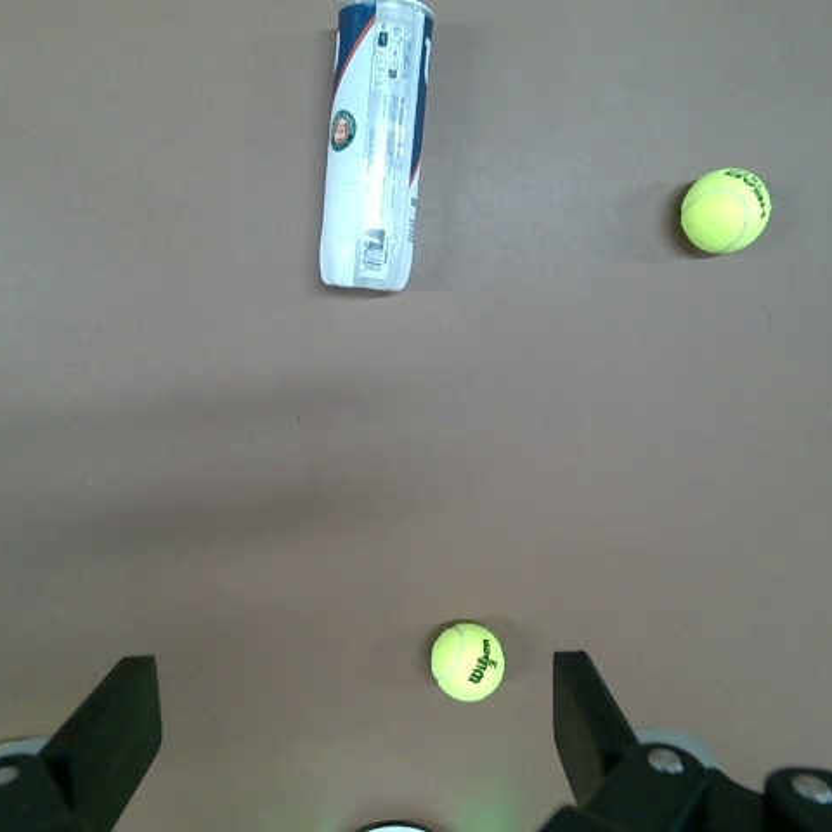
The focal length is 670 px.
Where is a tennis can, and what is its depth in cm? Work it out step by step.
Pixel: (375, 144)
Opposite edges: (327, 140), (422, 148)
Size in the image = sqrt((422 - 327)**2 + (148 - 140)**2) = 95 px
Actual size ~ 7.4 cm
Depth = focal length * actual size / size in the image = 670 * 7.4 / 95 = 52.2 cm
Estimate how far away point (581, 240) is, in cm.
58.0
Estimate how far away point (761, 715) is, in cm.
67.8
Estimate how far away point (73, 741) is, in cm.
11.5
